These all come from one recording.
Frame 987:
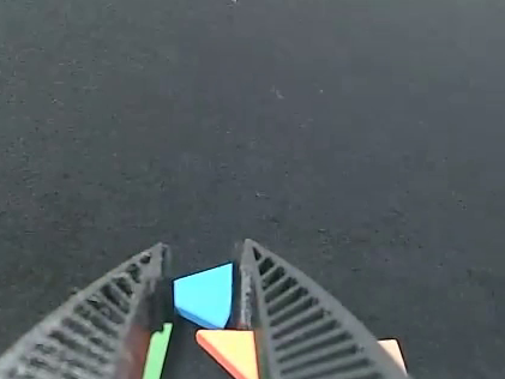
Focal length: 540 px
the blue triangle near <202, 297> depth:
21 cm
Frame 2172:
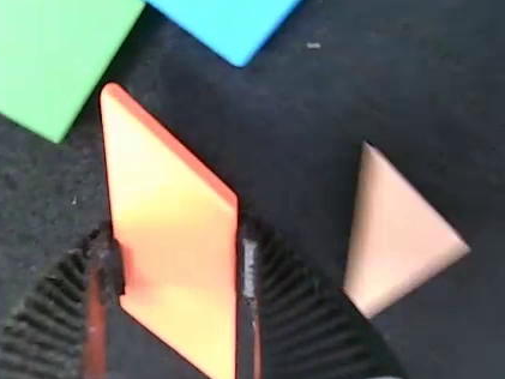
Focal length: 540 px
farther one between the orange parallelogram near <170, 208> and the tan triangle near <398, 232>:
the tan triangle
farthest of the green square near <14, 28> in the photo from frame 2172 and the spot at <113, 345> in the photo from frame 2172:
the spot at <113, 345> in the photo from frame 2172
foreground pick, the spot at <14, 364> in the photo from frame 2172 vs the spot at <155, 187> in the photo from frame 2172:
the spot at <14, 364> in the photo from frame 2172
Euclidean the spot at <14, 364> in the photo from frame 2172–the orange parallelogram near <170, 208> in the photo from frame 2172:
5 cm
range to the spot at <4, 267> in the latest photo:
14 cm
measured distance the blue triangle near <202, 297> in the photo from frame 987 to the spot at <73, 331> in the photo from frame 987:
12 cm
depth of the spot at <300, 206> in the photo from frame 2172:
14 cm
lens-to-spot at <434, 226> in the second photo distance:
14 cm
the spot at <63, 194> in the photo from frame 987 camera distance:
25 cm
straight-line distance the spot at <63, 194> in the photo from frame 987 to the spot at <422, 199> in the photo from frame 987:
18 cm
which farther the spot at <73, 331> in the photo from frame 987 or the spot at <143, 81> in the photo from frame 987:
the spot at <143, 81> in the photo from frame 987
